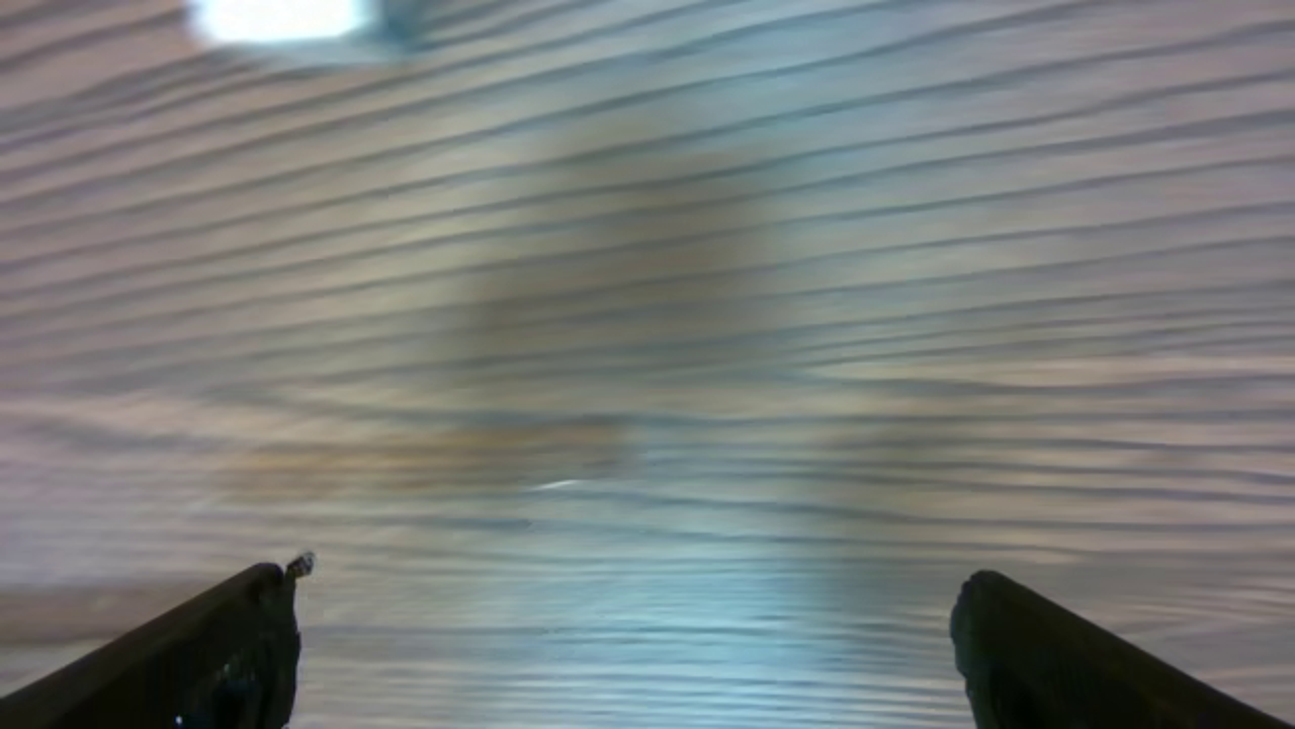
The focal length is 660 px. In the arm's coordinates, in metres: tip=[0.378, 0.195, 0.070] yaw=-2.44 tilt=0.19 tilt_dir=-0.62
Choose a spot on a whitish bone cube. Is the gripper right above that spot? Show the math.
Whitish bone cube: at (294, 31)
Spot straight below the gripper: (657, 427)
Gap right in the image ≈ -0.068 m
Gap up in the image ≈ 0.088 m
Image right, in the arm's axes = (cos(yaw), sin(yaw)) = (cos(-2.44), sin(-2.44)) = (-0.764, -0.645)
Image up, in the arm's axes = (-sin(yaw), cos(yaw)) = (0.645, -0.764)
Move = gap right × image right + gap up × image up = -0.068 × (-0.764, -0.645) + 0.088 × (0.645, -0.764) = (0.109, -0.023) m
New position = tip + move = (0.378, 0.195) + (0.109, -0.023) = (0.487, 0.172) m
Distance to move = √(0.109² + (-0.023)²) = 0.111 m
Lined up (within 0.02 m)? 0.111 ≥ 0.02, so no
